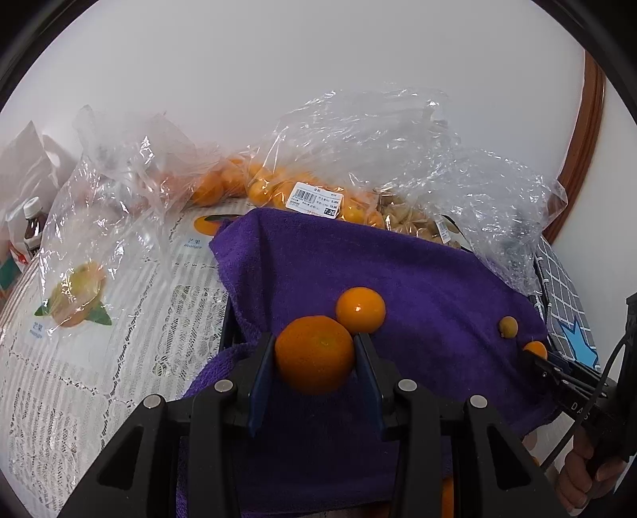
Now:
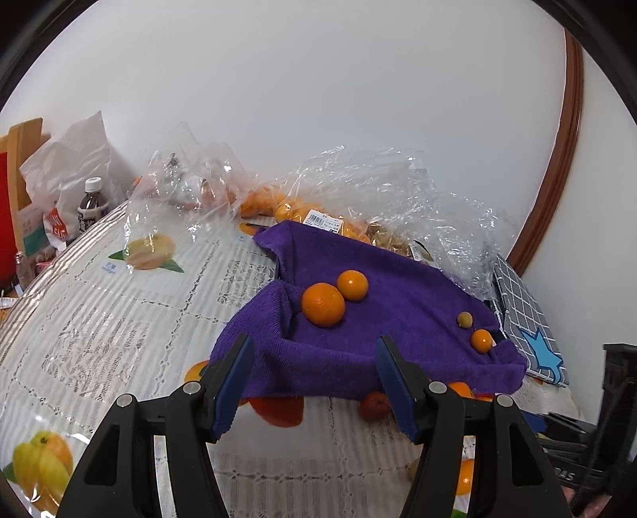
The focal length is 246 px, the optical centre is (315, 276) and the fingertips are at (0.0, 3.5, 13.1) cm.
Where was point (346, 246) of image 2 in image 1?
[350, 237]
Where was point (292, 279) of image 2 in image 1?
[264, 314]
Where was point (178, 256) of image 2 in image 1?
[109, 293]
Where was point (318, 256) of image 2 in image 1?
[307, 257]
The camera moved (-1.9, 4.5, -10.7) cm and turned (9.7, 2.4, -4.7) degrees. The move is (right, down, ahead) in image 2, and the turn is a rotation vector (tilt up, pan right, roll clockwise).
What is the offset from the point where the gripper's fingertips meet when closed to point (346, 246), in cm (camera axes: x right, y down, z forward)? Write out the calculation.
In image 1: (350, 237)
Lens distortion: small
With the camera's turn undone = (350, 237) rotated by (-9.7, -2.4, 4.7) degrees = (341, 282)
Parallax in y = 282 - 246 = 36 px
Pixels from centre = 282 - 276 = 6 px
Depth = (focal length · move down - pixels from centre · move ahead) / parallax = (246 · 4.5 - 6 · (-10.7)) / 36 = (1107 - (-64.2)) / 36 = 1171.2 / 36 = 32.5 cm
Right of the camera ≈ 4.3 cm
Down from the camera ≈ -4.0 cm
Offset = (right, down, depth) - fingertips = (4.3, -4.0, 32.5) - (0.0, 3.5, 13.1) = (4.3, -7.5, 19.4) cm
Between the fingers? no
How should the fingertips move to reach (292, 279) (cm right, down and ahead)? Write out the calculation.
In image 1: (264, 314)
Lens distortion: small
With the camera's turn undone = (264, 314) rotated by (-9.7, -2.4, 4.7) degrees = (246, 354)
Parallax in y = 354 - 279 = 75 px
Pixels from centre = 354 - 276 = 78 px
Depth = (focal length · move down - pixels from centre · move ahead) / parallax = (246 · 4.5 - 78 · (-10.7)) / 75 = (1107 - (-834.6)) / 75 = 1941.6 / 75 = 25.9 cm
Right of the camera = (x - centre x) · depth / focal length = (292 - 315) · 25.9 / 246 = -2.4 cm
Down from the camera = (y - centre y) · depth / focal length = (279 - 276) · 25.9 / 246 = 0.3 cm
Offset = (right, down, depth) - fingertips = (-2.4, 0.3, 25.9) - (0.0, 3.5, 13.1) = (-2.4, -3.2, 12.8) cm
Between the fingers? no
